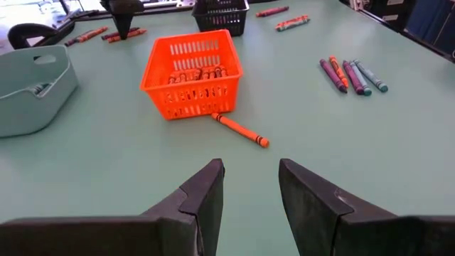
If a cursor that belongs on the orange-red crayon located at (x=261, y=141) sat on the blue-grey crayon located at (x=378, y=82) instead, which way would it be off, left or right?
right
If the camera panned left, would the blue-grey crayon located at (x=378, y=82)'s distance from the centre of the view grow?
yes
